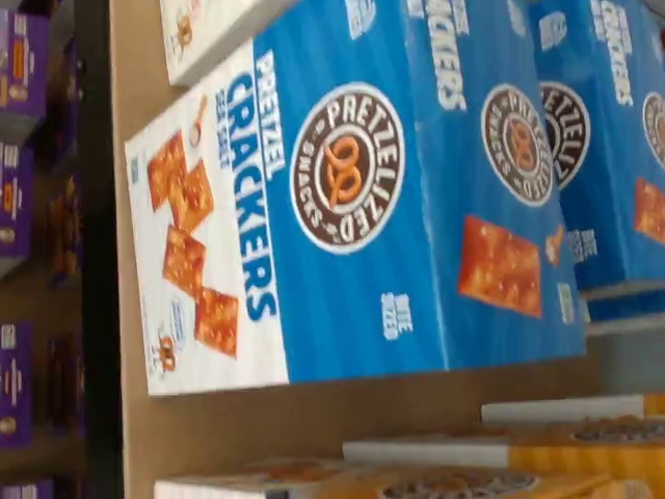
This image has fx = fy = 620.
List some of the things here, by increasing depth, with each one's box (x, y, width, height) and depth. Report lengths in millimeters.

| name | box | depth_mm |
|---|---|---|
| blue pretzel cracker box | [126, 0, 458, 394] | 205 |
| yellow cracker box | [344, 418, 321, 80] | 258 |
| blue pretzel cracker box | [531, 0, 134, 298] | 273 |
| yellow cracker box | [482, 394, 183, 29] | 383 |
| purple snack box | [0, 323, 32, 125] | 693 |
| purple snack box | [0, 142, 34, 137] | 752 |
| purple snack box | [0, 9, 49, 136] | 784 |

